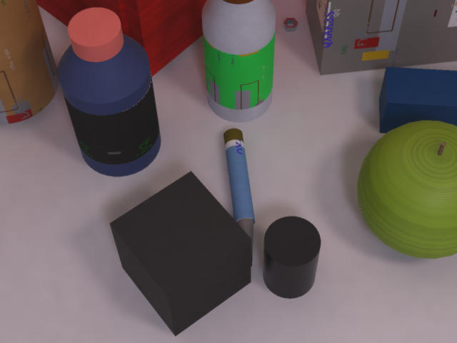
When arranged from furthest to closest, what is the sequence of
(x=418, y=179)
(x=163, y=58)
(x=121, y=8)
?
(x=163, y=58) → (x=121, y=8) → (x=418, y=179)

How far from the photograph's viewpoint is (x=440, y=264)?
50.4cm

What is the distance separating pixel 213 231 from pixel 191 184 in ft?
0.109

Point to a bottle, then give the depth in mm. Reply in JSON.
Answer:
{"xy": [109, 94], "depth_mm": 473}

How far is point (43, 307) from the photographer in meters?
0.493

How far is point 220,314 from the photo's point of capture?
489 millimetres

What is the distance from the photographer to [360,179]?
48.5 cm

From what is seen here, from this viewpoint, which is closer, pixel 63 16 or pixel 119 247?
pixel 119 247

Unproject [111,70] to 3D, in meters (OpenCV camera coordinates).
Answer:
(-0.067, -0.058, 0.469)

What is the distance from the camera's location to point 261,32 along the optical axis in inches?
19.53

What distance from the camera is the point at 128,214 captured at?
1.514 ft

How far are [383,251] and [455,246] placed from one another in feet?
0.183

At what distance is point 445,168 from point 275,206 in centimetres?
12.1

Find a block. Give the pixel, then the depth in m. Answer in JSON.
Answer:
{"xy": [183, 251], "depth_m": 0.448}

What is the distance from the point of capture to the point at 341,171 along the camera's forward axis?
21.34 inches

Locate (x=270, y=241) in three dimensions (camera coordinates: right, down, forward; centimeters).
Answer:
(2.4, 4.0, 46.5)

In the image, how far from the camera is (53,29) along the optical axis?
2.017 ft

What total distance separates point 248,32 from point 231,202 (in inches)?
4.39

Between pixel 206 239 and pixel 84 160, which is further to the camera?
pixel 84 160
